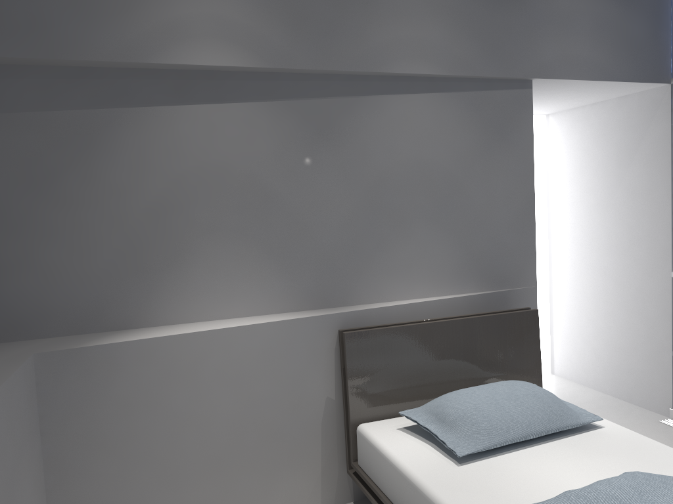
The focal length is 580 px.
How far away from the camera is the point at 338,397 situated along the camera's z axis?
2.67 metres

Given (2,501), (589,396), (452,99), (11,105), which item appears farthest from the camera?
(589,396)

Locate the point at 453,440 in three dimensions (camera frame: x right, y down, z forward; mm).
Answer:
(441, 711, 2201)

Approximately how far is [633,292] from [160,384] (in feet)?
9.80

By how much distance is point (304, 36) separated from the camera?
2592 mm

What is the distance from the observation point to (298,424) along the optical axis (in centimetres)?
259

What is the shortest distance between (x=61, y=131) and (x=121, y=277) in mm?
642

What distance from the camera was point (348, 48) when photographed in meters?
2.67

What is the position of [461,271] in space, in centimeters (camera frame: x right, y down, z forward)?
(64, 10, 300)

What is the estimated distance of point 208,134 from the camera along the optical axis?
8.37 ft

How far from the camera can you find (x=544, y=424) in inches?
89.8

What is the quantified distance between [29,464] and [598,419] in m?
2.15

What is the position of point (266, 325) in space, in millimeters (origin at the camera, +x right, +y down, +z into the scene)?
(-300, 317, 2501)

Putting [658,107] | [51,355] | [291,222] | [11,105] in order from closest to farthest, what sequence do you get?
[51,355]
[11,105]
[291,222]
[658,107]

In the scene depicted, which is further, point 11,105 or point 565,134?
point 565,134

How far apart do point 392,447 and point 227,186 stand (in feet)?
4.28

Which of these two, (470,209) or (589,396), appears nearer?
(470,209)

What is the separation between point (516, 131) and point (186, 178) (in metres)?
1.71

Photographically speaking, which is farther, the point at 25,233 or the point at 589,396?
the point at 589,396

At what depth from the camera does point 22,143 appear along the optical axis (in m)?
2.32

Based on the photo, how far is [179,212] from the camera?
2.53m

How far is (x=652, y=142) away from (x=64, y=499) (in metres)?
3.60

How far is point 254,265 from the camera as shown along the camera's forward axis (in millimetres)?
2649
